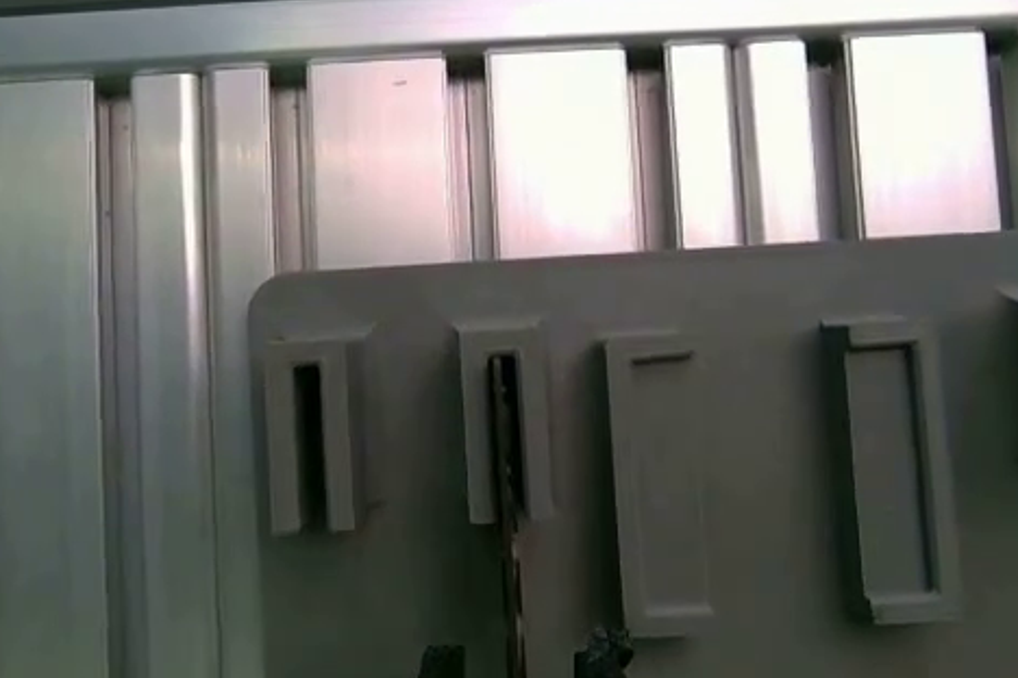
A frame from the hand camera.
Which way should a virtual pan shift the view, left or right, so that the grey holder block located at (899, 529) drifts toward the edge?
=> left
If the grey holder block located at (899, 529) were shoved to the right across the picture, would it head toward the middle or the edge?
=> the edge
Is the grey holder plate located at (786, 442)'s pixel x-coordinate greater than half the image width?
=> yes
